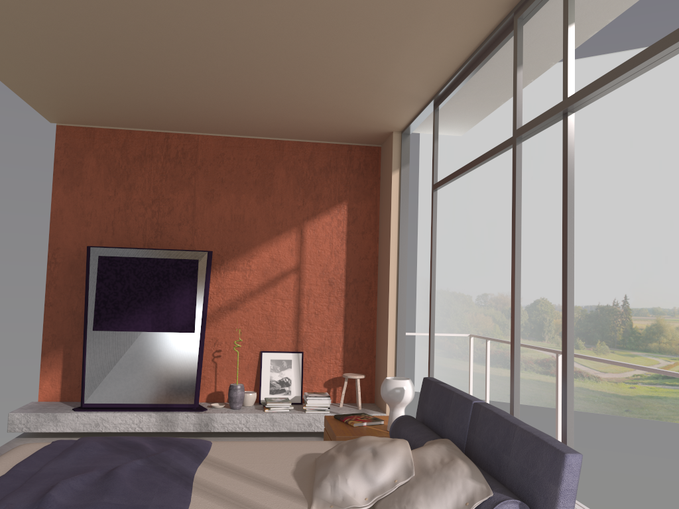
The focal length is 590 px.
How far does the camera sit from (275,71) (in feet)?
14.9

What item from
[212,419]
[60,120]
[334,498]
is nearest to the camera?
[334,498]

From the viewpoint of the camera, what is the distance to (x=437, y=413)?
10.5 feet

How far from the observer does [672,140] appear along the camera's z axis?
19.7 m

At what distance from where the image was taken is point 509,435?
2352mm

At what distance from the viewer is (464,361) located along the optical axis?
22.9 m

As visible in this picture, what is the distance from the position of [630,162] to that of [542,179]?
300cm

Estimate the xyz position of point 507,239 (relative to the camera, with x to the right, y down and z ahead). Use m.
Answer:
(6.40, -0.57, 22.38)

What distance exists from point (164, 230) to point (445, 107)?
3177 mm

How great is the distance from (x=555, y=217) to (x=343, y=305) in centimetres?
1707

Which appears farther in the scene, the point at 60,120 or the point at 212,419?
the point at 60,120

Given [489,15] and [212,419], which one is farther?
[212,419]

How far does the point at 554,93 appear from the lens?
2189cm

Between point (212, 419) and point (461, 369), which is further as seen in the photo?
point (461, 369)

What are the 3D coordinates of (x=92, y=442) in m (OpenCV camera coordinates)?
(-1.31, 1.00, 3.12)

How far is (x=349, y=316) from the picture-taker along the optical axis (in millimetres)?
6494

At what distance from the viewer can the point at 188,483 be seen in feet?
8.67

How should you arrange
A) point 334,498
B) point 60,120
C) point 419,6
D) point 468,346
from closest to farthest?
point 334,498
point 419,6
point 60,120
point 468,346

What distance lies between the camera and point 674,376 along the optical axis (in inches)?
123

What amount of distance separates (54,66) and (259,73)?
160cm

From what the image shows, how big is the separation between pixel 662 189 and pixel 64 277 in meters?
19.5

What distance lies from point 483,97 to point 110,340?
413cm

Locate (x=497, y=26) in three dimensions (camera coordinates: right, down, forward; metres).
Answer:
(0.99, -1.43, 3.69)
